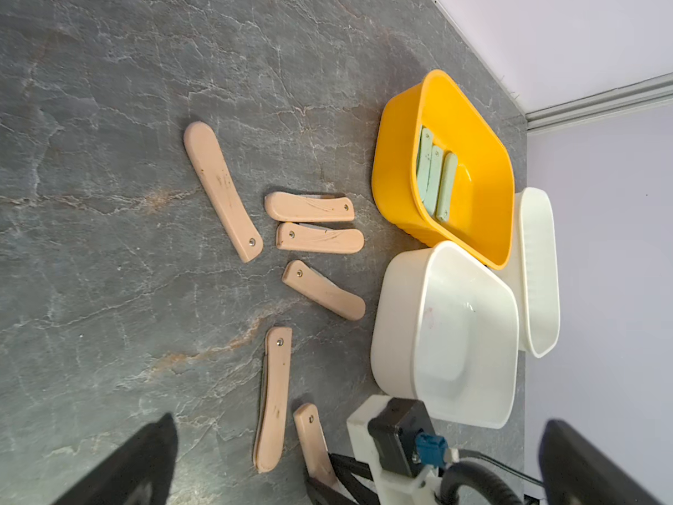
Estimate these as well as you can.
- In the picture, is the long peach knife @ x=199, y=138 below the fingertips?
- no
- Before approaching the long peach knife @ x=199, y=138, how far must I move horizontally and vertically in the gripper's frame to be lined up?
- left by 10.2 cm / up by 2.5 cm
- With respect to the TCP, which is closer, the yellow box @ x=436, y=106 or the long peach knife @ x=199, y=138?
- the long peach knife
